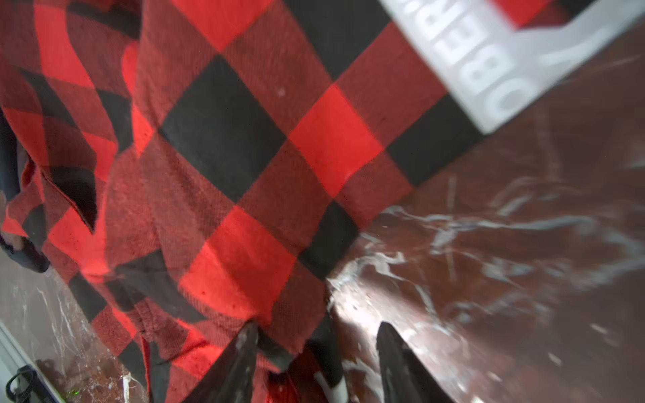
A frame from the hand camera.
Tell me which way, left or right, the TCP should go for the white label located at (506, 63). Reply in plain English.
For alignment with the white label located at (506, 63), the direction of travel is right.
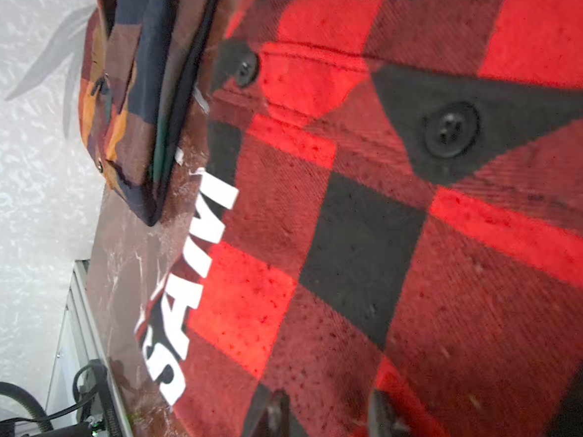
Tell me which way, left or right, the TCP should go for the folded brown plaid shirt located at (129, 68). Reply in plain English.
For alignment with the folded brown plaid shirt located at (129, 68), the direction of travel is left.
